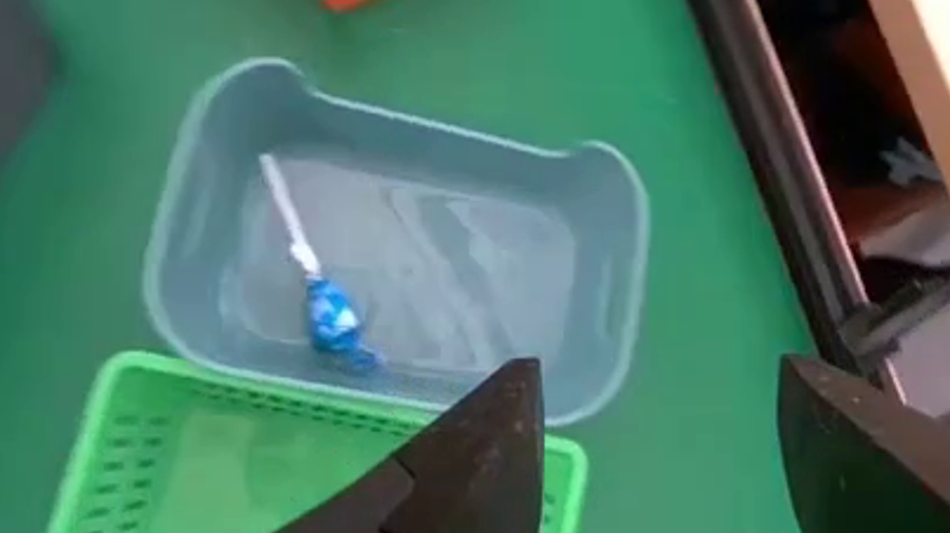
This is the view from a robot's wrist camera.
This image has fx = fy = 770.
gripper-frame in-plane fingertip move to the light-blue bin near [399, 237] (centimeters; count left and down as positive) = [8.4, 4.0]
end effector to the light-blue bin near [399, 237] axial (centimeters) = 19.7
